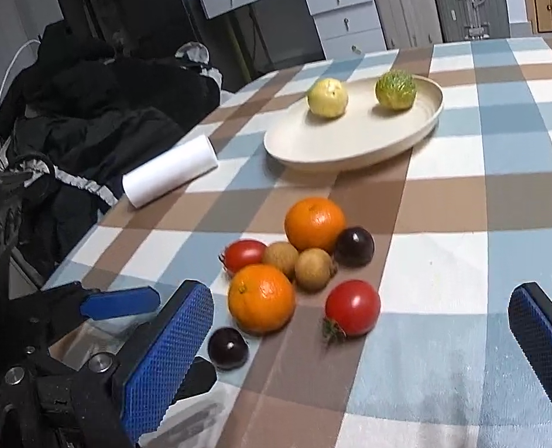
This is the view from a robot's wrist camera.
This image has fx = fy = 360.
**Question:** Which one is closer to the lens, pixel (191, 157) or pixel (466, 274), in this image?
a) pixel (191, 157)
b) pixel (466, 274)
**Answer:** b)

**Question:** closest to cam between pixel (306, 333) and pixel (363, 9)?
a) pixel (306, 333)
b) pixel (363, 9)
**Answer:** a)

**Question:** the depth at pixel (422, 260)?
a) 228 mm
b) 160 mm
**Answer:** a)

